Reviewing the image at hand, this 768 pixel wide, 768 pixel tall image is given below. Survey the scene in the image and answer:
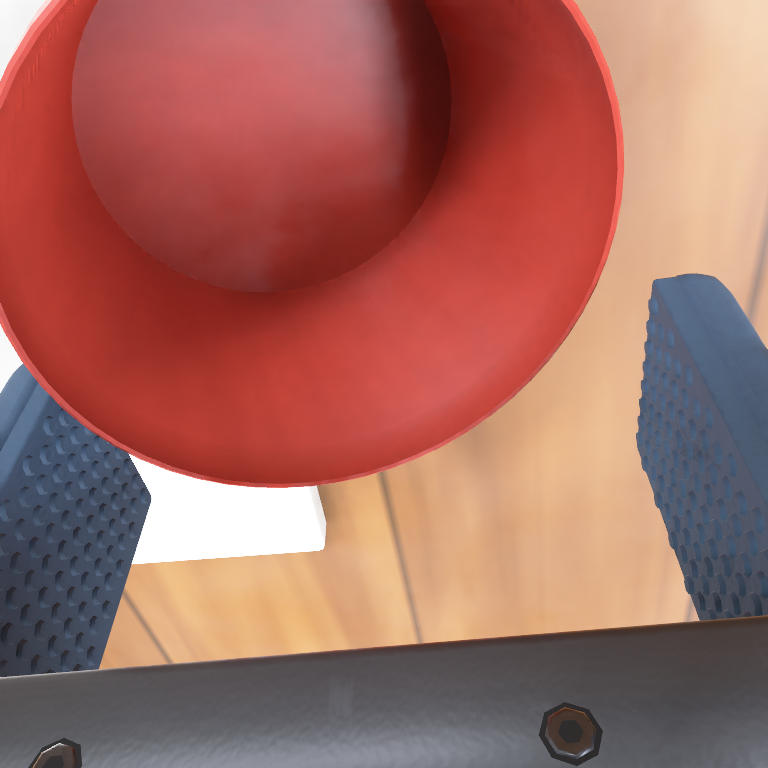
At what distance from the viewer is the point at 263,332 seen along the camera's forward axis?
15.3cm

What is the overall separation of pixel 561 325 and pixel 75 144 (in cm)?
9.2

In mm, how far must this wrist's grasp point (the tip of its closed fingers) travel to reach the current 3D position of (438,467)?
93

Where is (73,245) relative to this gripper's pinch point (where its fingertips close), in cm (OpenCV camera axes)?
(-5.0, -2.6, -0.8)

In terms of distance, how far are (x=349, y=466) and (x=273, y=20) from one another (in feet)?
0.263

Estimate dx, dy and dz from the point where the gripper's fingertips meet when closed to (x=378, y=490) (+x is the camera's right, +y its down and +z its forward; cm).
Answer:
(0.1, 3.0, 9.5)

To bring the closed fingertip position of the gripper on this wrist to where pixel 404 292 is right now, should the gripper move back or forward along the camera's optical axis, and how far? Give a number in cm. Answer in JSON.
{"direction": "forward", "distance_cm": 2.3}

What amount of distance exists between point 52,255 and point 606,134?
0.085 meters

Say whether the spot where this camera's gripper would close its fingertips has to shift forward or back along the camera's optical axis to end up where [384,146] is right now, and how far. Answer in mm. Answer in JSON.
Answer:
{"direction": "forward", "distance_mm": 19}

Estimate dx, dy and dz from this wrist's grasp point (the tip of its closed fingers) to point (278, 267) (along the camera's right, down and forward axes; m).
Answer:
(-0.021, -0.028, 0.029)

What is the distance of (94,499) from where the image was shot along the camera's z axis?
4.87 inches

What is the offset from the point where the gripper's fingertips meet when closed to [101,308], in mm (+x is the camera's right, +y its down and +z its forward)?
(-46, -16, -6)

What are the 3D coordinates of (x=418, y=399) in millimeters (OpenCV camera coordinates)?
(6, 3, 138)

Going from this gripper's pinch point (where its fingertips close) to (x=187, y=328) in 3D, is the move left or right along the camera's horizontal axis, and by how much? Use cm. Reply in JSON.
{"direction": "left", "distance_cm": 3.6}

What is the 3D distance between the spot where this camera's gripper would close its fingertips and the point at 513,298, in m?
0.032

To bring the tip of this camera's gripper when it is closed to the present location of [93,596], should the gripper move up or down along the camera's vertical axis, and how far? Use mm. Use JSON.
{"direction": "down", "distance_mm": 32}

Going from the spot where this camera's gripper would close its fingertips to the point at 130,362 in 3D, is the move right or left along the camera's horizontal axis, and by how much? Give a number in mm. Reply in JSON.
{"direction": "left", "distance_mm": 41}

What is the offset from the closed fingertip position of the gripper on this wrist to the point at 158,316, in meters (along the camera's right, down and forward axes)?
(-0.040, -0.016, 0.008)

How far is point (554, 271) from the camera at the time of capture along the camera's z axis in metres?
0.125

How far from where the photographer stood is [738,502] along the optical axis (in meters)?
0.086
